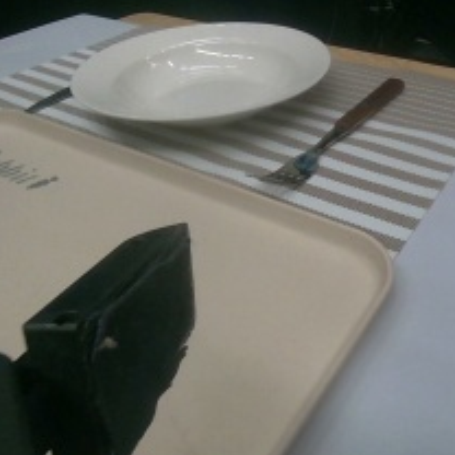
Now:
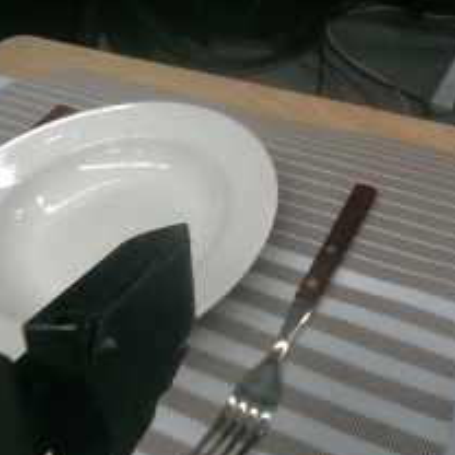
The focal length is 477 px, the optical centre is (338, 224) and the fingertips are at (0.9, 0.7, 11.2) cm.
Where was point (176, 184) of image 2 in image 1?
[256, 67]
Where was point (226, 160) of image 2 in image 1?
[295, 52]
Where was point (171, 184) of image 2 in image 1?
[253, 67]
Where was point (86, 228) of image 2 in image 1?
[195, 83]
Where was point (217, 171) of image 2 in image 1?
[288, 58]
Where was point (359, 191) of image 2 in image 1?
[391, 82]
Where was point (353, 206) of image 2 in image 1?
[384, 89]
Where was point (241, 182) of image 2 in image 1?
[302, 61]
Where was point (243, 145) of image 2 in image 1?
[309, 45]
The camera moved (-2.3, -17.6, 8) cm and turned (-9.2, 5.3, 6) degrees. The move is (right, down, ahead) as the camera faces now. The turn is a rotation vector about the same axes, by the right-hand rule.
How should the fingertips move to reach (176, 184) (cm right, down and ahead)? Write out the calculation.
Same point in image 1: (256, 67)
Lens distortion: small
Corrected for the turn = (256, 67) rotated by (9.2, -5.3, -6) degrees = (180, -15)
Shift in y = -15 − 184 = -199 px
Pixels from centre = -15 − 224 = -239 px
Depth = (focal length × move down − pixels from centre × move ahead) ÷ shift = (477 × (-17.6) − (-239) × 8) ÷ (-199) = (-8395.2 − (-1912)) ÷ (-199) = -6483.2 ÷ (-199) = 32.6 cm
Right of the camera = (x − centre x) × depth ÷ focal length = (176 − 338) × 32.6 ÷ 477 = -11.1 cm
Down from the camera = (y − centre y) × depth ÷ focal length = (184 − 224) × 32.6 ÷ 477 = -2.7 cm
From the fingertips = (right, down, depth) − fingertips = (-11.1, -2.7, 32.6) − (0.9, 0.7, 11.2) = (-12.0, -3.4, 21.4) cm
Between the fingers? no
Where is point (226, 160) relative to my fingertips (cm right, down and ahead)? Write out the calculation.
Same point in image 1: (295, 52)
Lens distortion: small
Corrected for the turn = (295, 52) rotated by (9.2, -5.3, -6) degrees = (221, -36)
Shift in y = -36 − 160 = -196 px
Pixels from centre = -36 − 224 = -260 px
Depth = (focal length × move down − pixels from centre × move ahead) ÷ shift = (477 × (-17.6) − (-260) × 8) ÷ (-196) = (-8395.2 − (-2080)) ÷ (-196) = -6315.2 ÷ (-196) = 32.2 cm
Right of the camera = (x − centre x) × depth ÷ focal length = (226 − 338) × 32.2 ÷ 477 = -7.6 cm
Down from the camera = (y − centre y) × depth ÷ focal length = (160 − 224) × 32.2 ÷ 477 = -4.3 cm
From the fingertips = (right, down, depth) − fingertips = (-7.6, -4.3, 32.2) − (0.9, 0.7, 11.2) = (-8.5, -5.0, 21.0) cm
Between the fingers? no
